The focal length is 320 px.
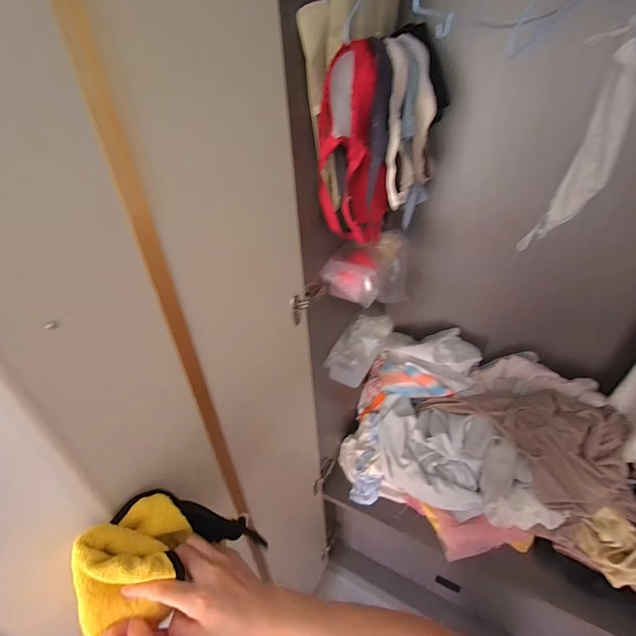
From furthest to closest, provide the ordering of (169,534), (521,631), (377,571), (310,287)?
(377,571), (521,631), (310,287), (169,534)

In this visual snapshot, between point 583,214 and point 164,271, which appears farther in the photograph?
point 583,214

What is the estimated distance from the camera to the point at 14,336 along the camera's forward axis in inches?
10.46

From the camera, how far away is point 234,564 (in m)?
0.37

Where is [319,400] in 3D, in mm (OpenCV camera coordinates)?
(5, 231, 894)

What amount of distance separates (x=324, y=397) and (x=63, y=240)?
714mm

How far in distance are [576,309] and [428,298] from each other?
0.43 metres

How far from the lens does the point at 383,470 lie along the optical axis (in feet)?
3.12

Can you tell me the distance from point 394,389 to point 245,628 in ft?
2.59

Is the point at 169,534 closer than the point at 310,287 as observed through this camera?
Yes

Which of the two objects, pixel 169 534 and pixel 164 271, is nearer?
pixel 164 271

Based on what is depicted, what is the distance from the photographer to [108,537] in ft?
1.09

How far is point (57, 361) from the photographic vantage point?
1.013ft

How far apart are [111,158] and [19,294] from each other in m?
0.14

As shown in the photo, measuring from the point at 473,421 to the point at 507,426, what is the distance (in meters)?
0.08

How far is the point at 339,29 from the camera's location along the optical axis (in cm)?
50.1

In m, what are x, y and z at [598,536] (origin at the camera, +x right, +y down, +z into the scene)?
(0.665, 0.516, 0.755)

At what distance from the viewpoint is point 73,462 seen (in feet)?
1.04

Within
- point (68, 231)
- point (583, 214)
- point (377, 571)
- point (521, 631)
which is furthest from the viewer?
point (377, 571)

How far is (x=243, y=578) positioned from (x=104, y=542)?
15.5cm

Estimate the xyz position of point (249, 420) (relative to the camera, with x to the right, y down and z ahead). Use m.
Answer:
(-0.135, 0.201, 0.626)

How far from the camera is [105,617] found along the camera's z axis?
324mm

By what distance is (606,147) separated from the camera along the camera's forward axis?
1.471ft
